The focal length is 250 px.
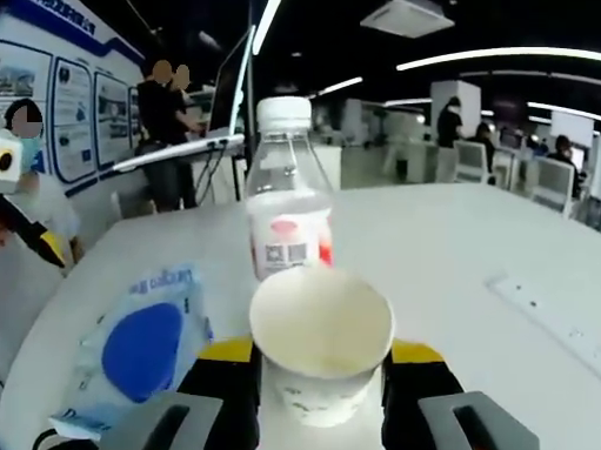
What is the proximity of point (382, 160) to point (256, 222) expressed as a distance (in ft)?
15.504

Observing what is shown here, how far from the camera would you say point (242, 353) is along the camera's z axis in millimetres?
87

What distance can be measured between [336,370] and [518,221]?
57.4 centimetres

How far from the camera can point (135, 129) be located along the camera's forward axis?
2.845m

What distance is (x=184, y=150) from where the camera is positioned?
16.33 inches

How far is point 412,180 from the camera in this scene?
3.965 metres

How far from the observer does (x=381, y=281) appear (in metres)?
0.256

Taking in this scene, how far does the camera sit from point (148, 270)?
0.947 feet

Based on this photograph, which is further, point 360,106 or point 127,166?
point 360,106

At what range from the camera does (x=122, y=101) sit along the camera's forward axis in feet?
7.997

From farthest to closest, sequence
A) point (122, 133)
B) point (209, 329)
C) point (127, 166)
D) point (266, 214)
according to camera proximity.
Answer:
point (122, 133) → point (127, 166) → point (209, 329) → point (266, 214)

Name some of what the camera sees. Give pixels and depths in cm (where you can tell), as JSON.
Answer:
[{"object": "water bottle", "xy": [288, 208]}, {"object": "paper cup", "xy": [320, 343], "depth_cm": 9.0}]

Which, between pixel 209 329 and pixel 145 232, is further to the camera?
pixel 145 232

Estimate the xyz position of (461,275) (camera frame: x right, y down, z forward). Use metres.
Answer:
(0.192, 0.060, 0.249)

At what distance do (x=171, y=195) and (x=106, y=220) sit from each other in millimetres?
821

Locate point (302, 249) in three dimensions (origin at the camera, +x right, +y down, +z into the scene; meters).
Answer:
(0.001, 0.015, 0.146)

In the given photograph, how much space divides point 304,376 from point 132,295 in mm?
243

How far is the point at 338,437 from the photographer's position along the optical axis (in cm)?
10.5
